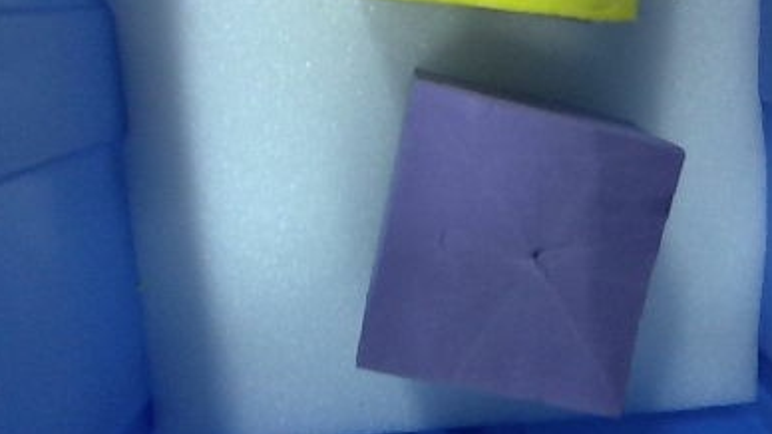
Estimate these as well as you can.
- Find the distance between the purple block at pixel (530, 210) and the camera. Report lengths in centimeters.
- The purple block at pixel (530, 210) lies at roughly 19.1 centimeters from the camera.
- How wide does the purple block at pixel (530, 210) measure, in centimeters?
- The estimated width of the purple block at pixel (530, 210) is 5.6 centimeters.
